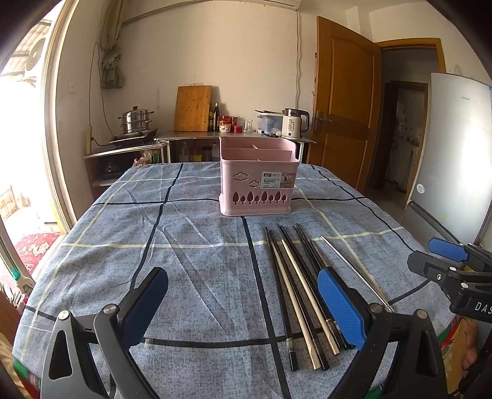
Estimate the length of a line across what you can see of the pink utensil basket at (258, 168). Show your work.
Real span: about 14.3 cm
Opposite edges: (220, 176), (295, 177)
Span in pixels = sqrt((295 - 220)^2 + (177 - 176)^2) = 75 px
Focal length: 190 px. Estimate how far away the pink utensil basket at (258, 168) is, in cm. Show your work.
Depth = focal length * real span / span in pixels = 190 * 14.3 / 75 = 36.2 cm
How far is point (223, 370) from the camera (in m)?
0.129
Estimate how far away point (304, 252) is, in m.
0.284
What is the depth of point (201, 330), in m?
0.165
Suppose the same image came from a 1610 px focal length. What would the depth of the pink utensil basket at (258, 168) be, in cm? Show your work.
Depth = focal length * real span / span in pixels = 1610 * 14.3 / 75 = 307.0 cm
